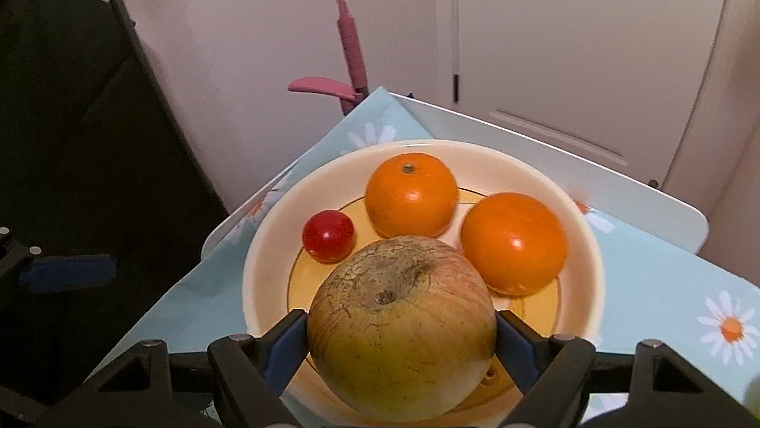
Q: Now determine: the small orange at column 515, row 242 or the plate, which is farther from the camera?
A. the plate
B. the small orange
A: A. the plate
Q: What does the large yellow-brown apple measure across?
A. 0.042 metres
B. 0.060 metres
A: B. 0.060 metres
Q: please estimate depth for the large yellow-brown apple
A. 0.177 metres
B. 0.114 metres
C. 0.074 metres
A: B. 0.114 metres
